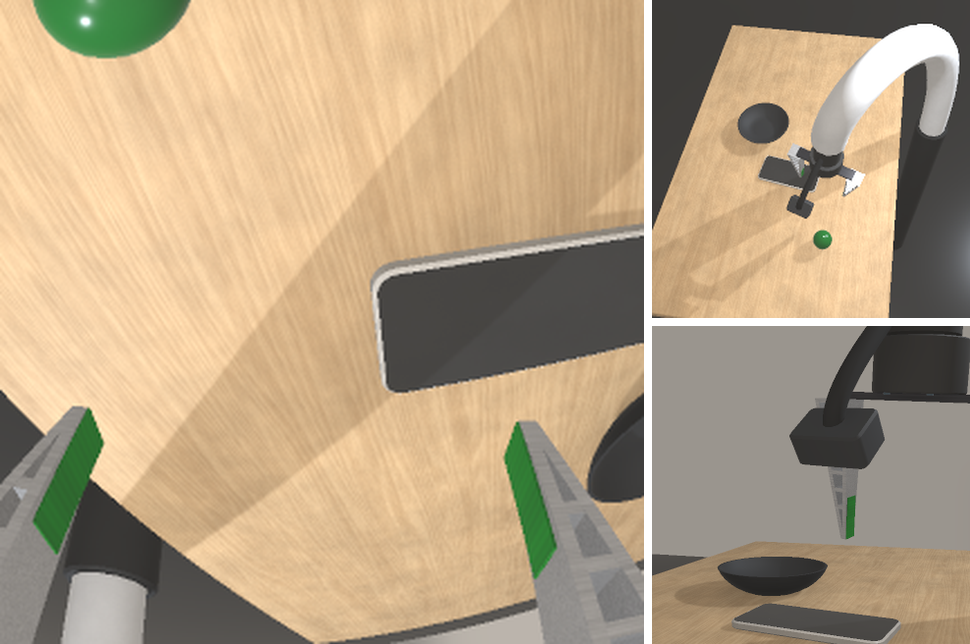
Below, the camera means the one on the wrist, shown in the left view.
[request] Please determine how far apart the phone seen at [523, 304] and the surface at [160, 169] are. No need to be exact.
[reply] 16 centimeters
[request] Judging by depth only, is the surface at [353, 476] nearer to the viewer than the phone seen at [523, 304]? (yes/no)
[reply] no
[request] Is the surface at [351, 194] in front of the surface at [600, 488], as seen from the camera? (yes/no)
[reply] yes
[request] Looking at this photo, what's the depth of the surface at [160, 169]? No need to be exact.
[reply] 17 centimeters
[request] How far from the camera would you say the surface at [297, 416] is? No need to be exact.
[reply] 27 centimeters
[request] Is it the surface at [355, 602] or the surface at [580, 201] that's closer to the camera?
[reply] the surface at [580, 201]
